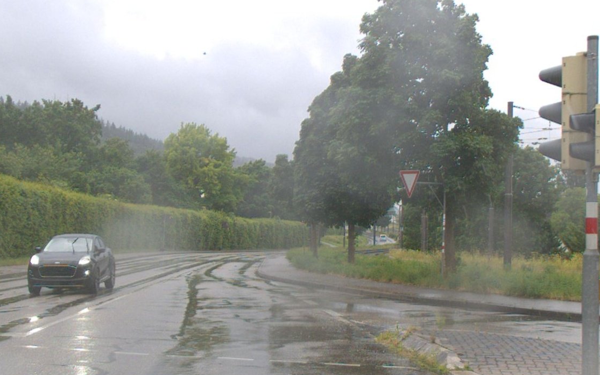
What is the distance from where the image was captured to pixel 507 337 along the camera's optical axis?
12.6 m

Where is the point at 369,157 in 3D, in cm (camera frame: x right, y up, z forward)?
(211, 86, 2646)

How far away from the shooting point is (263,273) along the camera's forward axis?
1429 inches

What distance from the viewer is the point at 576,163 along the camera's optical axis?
8925 millimetres

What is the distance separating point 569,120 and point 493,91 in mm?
20001

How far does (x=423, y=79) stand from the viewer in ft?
87.4

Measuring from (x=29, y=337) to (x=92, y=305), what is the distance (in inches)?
235

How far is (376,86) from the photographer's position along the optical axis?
27.4m

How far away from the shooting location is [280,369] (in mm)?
10035

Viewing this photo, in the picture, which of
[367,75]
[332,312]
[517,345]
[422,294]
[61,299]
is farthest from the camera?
[367,75]

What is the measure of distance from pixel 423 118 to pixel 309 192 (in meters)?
12.4

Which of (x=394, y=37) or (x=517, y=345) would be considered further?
(x=394, y=37)

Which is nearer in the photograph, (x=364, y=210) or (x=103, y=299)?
(x=103, y=299)

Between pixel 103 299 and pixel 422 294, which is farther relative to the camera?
pixel 422 294

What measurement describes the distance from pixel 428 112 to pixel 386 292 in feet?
17.6

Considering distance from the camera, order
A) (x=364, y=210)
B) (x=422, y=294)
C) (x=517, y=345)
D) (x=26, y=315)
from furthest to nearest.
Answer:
(x=364, y=210) → (x=422, y=294) → (x=26, y=315) → (x=517, y=345)

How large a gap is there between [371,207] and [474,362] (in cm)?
2640

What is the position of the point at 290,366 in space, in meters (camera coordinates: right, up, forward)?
(-0.11, -2.06, 10.38)

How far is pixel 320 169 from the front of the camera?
37226 millimetres

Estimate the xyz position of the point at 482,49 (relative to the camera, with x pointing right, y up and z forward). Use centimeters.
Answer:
(574, 414, 2796)

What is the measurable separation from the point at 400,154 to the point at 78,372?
18.3m

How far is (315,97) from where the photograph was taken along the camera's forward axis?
38.7m

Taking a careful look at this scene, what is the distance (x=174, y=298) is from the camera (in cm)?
2053
